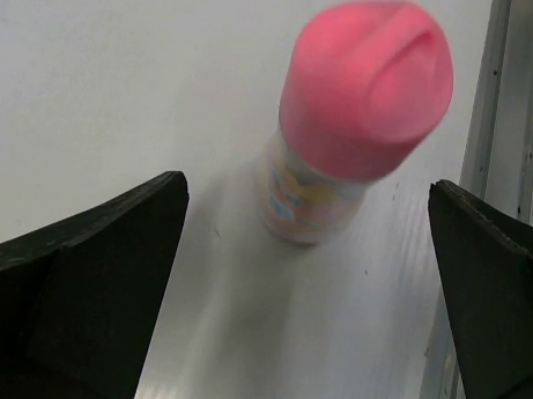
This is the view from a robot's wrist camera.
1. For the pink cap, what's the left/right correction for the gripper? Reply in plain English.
The side offset from the fingertips to the pink cap works out to 16 millimeters right.
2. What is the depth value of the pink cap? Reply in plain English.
The pink cap sits 104 millimeters from the camera.
